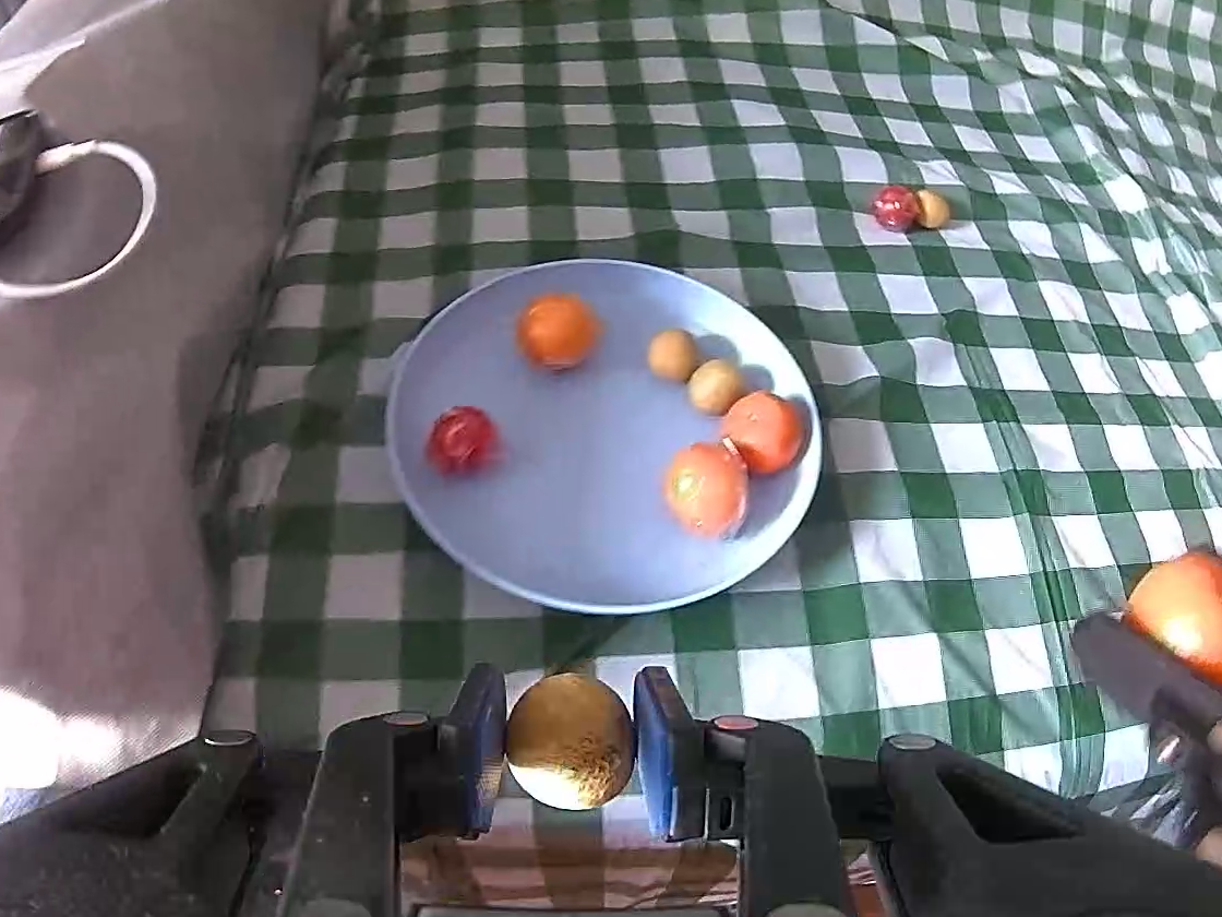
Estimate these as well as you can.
**Which one would be bigger if you held them side by side, the orange @ x=556, y=329 or the blue plate @ x=570, y=525?**
The blue plate

**With the yellow fruit @ x=570, y=727 as the destination, does the blue plate @ x=570, y=525 travel closer to the camera or farther from the camera?**
Closer

**Is the yellow fruit @ x=570, y=727 located up or down from the blue plate @ x=570, y=525, as seen in the picture?**
Down

**Tell me: is the small tan fruit @ x=715, y=388 closer to or farther from the camera than the yellow fruit @ x=570, y=727?**
Farther

**Answer farther or closer: relative to the camera, which way must the orange @ x=556, y=329 move to reach the yellow fruit @ x=570, y=727?**
Closer

**Which direction on screen, down or up, brings the yellow fruit @ x=570, y=727 to the orange @ x=556, y=329?**
Up

